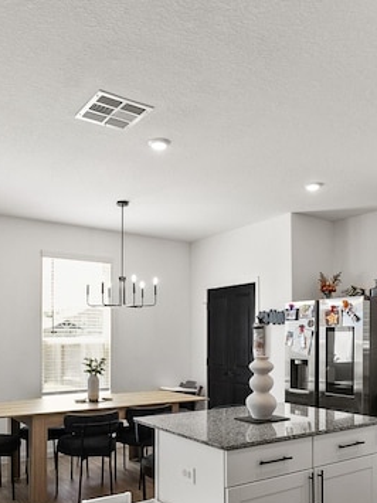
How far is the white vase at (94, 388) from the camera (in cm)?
490.6
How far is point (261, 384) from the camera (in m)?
3.014
